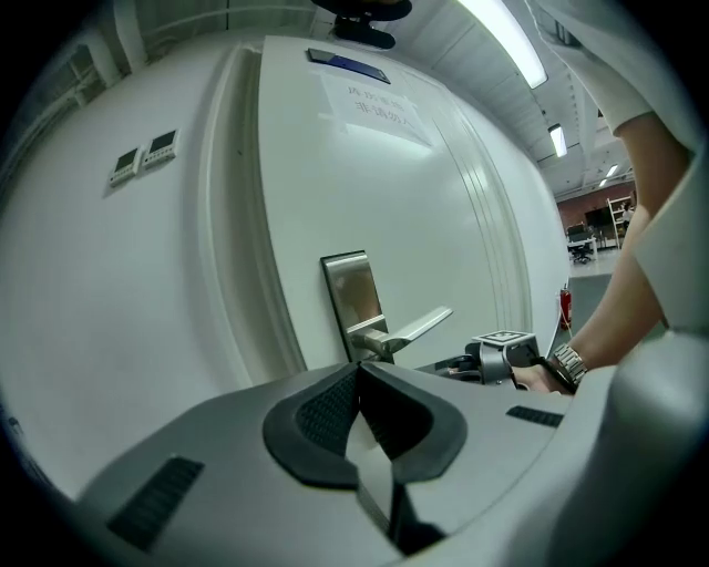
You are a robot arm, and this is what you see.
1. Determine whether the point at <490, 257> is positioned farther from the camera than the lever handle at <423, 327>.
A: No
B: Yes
B
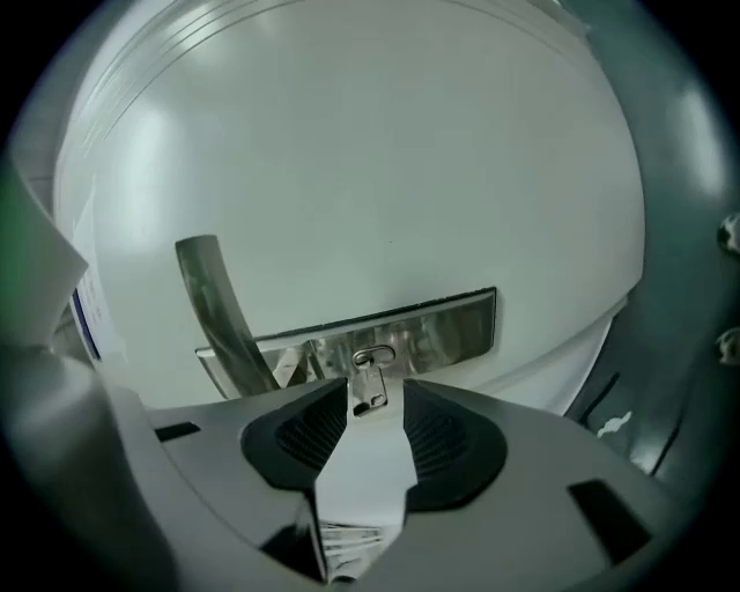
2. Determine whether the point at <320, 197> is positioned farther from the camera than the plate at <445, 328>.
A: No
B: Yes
A
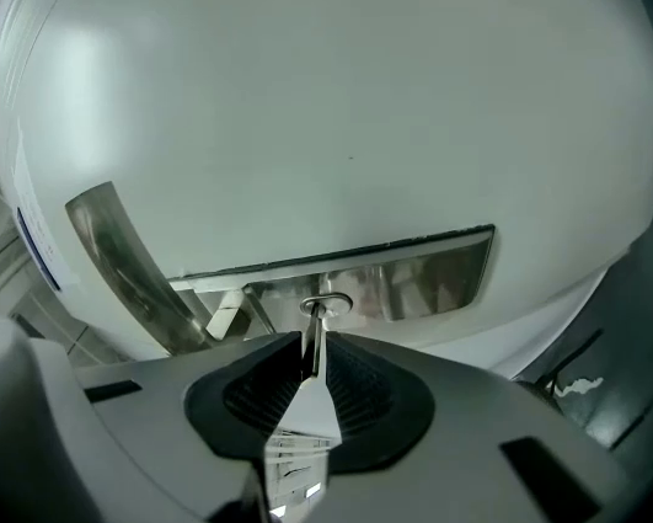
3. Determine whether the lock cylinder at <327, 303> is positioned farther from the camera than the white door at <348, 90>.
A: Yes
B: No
A
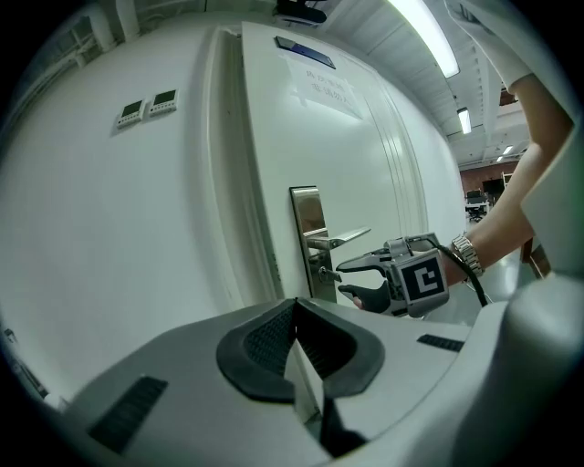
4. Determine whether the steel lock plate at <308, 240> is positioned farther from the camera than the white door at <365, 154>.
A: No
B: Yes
A
